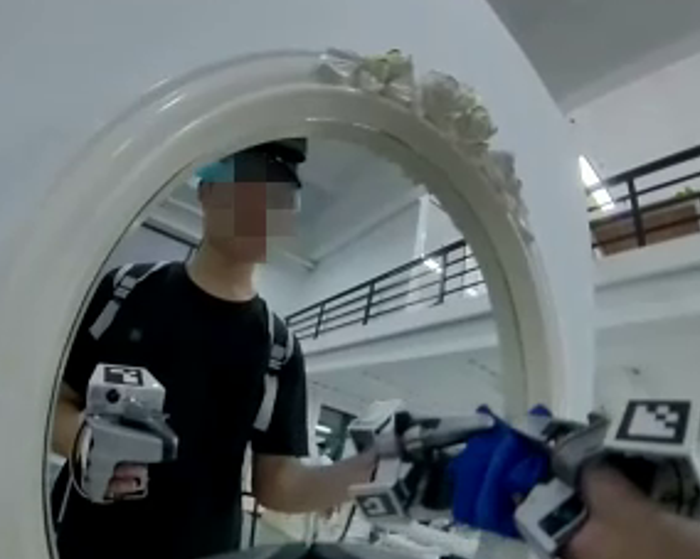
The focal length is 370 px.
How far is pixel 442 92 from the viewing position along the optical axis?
0.369m

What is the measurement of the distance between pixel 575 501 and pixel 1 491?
359 millimetres

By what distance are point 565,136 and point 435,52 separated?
1.763 ft

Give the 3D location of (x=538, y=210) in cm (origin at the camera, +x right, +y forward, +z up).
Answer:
(28.7, 55.7, 11.2)

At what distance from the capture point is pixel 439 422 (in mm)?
373

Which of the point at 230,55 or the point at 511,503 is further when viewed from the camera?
the point at 511,503

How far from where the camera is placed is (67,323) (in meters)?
0.161

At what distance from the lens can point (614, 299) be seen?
228.4cm

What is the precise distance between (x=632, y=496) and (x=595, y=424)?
0.067 metres

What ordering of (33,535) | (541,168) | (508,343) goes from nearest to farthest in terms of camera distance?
(33,535), (508,343), (541,168)

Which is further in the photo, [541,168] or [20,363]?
[541,168]

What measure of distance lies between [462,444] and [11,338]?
39.1cm

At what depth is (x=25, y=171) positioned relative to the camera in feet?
0.533

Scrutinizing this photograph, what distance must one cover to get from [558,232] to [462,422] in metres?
0.401

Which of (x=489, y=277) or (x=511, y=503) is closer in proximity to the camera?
(x=511, y=503)

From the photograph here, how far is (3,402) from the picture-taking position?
0.408 ft

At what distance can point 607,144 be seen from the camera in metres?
3.806

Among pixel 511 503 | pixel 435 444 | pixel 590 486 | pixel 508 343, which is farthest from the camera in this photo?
pixel 508 343

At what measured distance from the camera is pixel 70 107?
185 mm

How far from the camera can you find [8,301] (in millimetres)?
138

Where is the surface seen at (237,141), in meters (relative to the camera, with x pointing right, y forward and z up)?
(-0.079, 0.263, 0.103)

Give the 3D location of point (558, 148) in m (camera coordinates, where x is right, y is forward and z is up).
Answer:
(0.439, 0.754, 0.287)

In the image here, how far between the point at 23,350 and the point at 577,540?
1.176ft
